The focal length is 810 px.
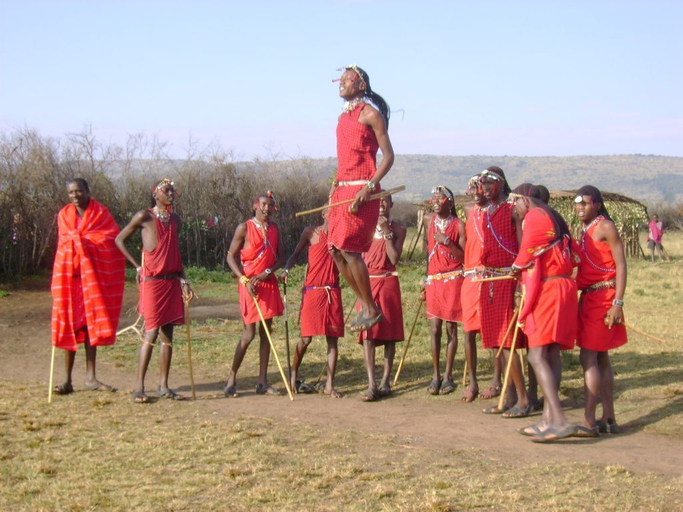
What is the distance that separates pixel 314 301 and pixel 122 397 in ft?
7.15

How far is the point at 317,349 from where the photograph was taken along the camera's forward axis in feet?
36.6

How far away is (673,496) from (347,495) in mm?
1946

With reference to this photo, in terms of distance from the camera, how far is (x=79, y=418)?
7.09 metres

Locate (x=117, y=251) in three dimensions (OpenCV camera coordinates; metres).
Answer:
(-2.35, -0.05, 8.44)

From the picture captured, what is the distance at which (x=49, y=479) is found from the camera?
5.38 meters

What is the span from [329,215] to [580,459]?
2699mm

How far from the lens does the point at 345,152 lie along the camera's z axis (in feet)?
20.8

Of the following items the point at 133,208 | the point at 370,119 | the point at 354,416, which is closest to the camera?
the point at 370,119

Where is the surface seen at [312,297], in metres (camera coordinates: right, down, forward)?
(-0.31, 0.44, 8.59)

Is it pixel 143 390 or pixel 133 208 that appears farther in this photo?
pixel 133 208

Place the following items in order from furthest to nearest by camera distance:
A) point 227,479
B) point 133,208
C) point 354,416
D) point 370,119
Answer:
1. point 133,208
2. point 354,416
3. point 370,119
4. point 227,479

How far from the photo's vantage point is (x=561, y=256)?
20.7 feet

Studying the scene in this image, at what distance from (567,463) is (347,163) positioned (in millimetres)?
2755

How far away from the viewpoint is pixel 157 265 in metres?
8.05

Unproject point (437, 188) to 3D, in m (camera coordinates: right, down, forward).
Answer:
(1.02, -0.72, 8.52)

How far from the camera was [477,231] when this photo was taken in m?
7.54

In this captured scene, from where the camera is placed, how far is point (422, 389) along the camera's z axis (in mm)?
8766

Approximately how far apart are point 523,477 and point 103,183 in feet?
57.7

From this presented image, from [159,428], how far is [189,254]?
52.8 feet

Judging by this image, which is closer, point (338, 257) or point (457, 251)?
point (338, 257)

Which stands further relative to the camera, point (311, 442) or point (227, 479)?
point (311, 442)

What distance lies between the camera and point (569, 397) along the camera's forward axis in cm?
803
